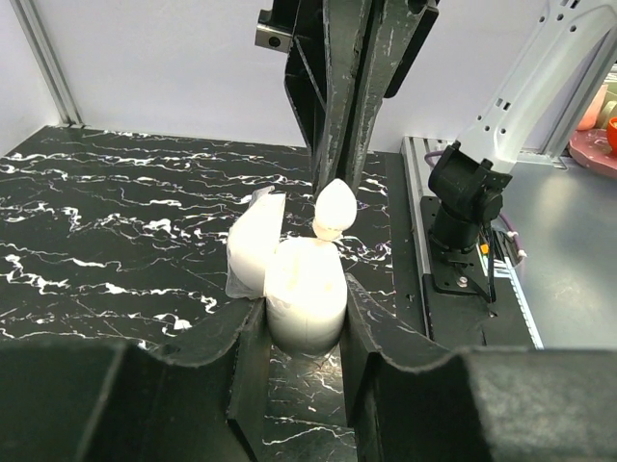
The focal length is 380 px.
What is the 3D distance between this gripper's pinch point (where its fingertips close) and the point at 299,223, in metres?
0.433

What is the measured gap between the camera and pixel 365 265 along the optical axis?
524 mm

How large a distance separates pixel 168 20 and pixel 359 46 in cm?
68.7

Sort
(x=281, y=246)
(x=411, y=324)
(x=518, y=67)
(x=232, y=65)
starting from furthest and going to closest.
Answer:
(x=232, y=65), (x=411, y=324), (x=518, y=67), (x=281, y=246)

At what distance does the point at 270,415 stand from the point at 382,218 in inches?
13.44

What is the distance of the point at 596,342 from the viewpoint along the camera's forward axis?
17.54 inches

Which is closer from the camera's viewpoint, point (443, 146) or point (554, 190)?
point (554, 190)

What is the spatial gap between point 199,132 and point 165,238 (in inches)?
13.74

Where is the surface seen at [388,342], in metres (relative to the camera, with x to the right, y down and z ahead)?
(0.017, 0.024, 0.082)

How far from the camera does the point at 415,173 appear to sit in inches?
27.35

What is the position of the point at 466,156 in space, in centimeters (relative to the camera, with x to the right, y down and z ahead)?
(19.0, -9.5, 45.5)

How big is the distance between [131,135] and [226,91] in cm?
21.1

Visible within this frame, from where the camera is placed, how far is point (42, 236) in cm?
53.9

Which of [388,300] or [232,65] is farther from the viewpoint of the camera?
[232,65]

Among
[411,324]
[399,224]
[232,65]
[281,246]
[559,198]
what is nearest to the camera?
[281,246]

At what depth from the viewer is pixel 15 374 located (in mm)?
32

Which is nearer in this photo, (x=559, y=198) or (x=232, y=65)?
(x=559, y=198)

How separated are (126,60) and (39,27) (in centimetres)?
15.8

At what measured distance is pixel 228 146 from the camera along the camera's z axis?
2.416 feet

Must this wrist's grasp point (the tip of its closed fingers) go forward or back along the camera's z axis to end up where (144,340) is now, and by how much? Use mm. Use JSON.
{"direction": "forward", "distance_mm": 276}

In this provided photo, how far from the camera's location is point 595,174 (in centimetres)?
71.7

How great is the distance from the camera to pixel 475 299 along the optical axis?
0.481 m

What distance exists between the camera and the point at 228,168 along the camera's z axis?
0.681m

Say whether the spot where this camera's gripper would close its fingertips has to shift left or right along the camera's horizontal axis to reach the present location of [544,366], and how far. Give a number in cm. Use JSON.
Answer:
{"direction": "right", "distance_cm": 2.3}

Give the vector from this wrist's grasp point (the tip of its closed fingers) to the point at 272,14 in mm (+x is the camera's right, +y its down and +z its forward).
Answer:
(-17, -127, 34)

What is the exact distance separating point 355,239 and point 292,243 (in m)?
0.445

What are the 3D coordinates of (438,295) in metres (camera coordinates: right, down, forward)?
(0.166, 0.080, 0.484)
